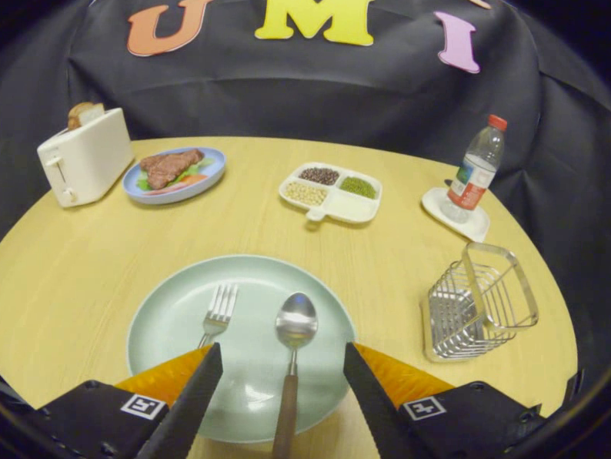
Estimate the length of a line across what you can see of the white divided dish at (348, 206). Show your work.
Real size ≈ 16.4 cm
Opposite edges: (282, 182), (378, 207)
Size in pixels = √((378 − 282)² + (207 − 182)²) = 99 px
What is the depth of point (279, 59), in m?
0.54
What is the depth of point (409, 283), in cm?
27.1
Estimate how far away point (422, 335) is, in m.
0.21
